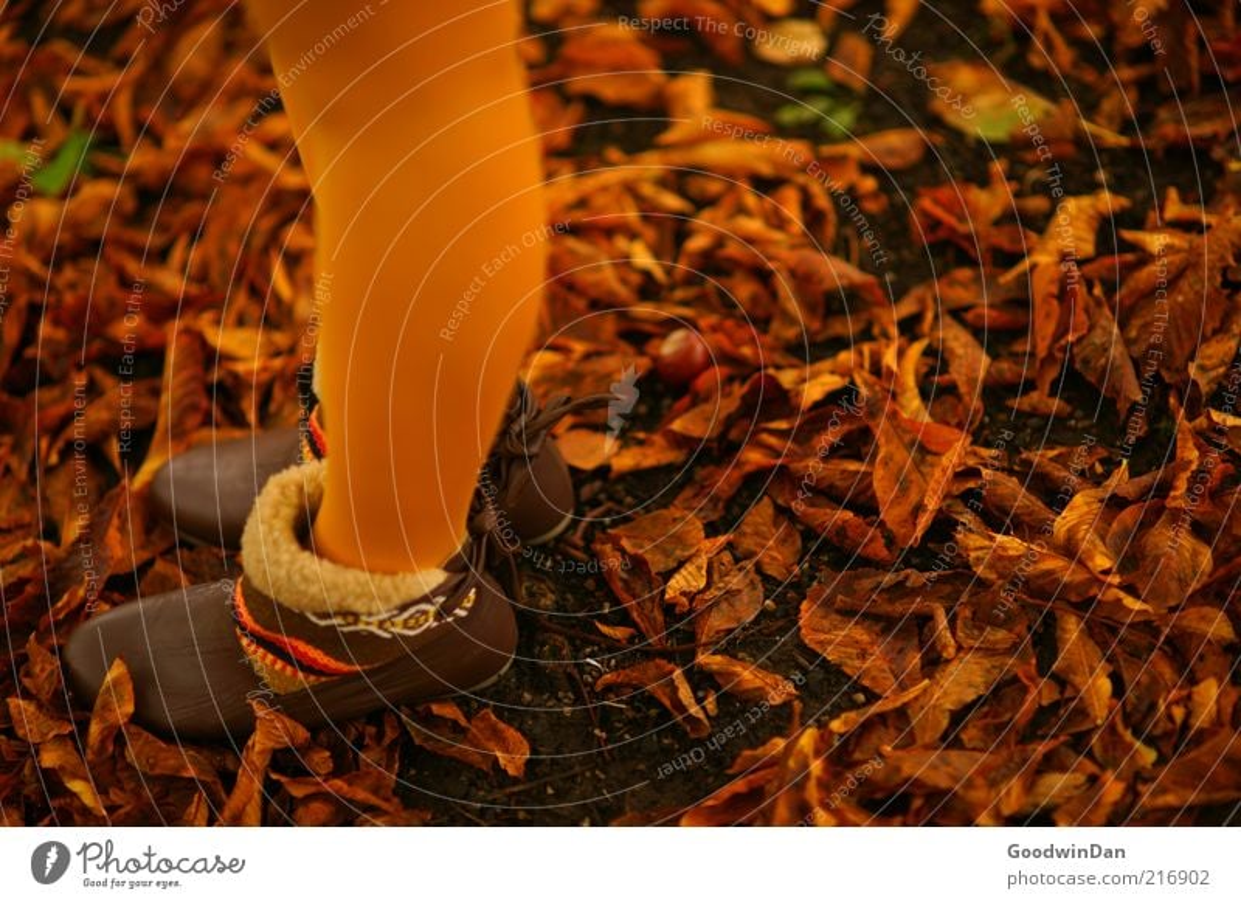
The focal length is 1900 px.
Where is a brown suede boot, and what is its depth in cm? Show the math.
Location: (298, 632)
Opposite edges: (62, 660), (509, 607)
Size in the image = √((509 - 62)² + (660 - 607)²) = 450 px
True size ≈ 24.0 cm
Depth = focal length × true size / size in the image = 1900 × 24.0 / 450 = 101.3 cm
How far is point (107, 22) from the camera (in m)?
1.412
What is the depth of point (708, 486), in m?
1.115
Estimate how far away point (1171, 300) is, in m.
1.130
